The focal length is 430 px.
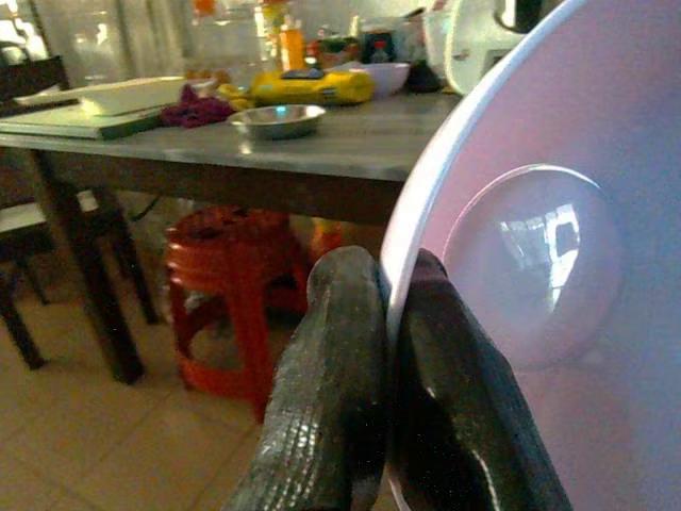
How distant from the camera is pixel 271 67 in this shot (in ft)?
3.871

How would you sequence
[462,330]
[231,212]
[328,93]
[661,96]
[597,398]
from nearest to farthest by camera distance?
[462,330], [661,96], [597,398], [328,93], [231,212]

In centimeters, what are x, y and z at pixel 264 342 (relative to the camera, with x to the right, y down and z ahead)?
(-17.8, 20.9, 97.4)

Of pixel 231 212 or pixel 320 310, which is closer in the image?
pixel 320 310

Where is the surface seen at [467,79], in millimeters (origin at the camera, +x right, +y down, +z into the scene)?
(227, -312, 782)

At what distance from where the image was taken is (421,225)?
70 millimetres

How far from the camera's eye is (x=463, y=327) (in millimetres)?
65

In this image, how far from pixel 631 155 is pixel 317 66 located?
40.36 inches

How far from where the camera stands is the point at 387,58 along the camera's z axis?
1.050 m

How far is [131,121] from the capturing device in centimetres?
78.6

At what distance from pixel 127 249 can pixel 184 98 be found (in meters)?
0.631

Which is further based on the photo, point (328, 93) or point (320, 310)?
point (328, 93)

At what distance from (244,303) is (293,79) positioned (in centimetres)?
48.7

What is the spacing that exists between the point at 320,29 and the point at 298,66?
0.125 m

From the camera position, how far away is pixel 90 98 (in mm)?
820

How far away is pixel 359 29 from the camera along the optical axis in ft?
3.508

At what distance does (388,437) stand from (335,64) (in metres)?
1.072

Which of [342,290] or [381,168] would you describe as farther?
[381,168]

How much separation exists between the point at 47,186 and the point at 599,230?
105.5cm

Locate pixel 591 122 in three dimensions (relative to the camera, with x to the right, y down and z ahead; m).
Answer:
(0.070, -0.036, 0.121)

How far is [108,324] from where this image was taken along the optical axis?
3.569 feet

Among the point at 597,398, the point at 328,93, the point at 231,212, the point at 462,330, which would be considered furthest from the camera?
the point at 231,212

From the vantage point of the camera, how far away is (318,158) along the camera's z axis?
544 mm
